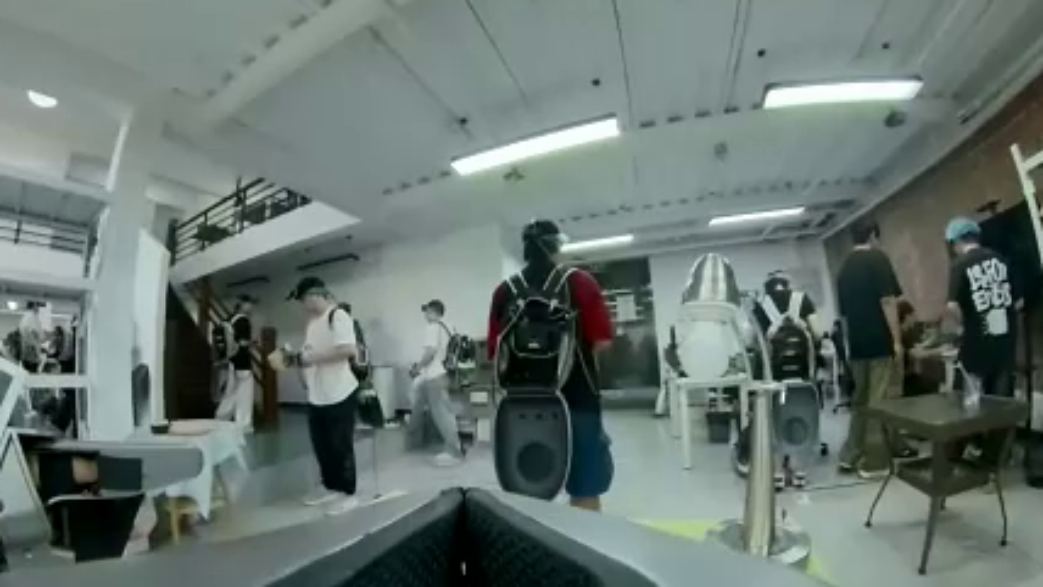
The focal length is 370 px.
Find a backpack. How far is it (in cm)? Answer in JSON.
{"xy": [537, 349], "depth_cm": 148.2}
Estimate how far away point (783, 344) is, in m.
1.960
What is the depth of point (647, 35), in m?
1.815
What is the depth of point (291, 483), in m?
2.819
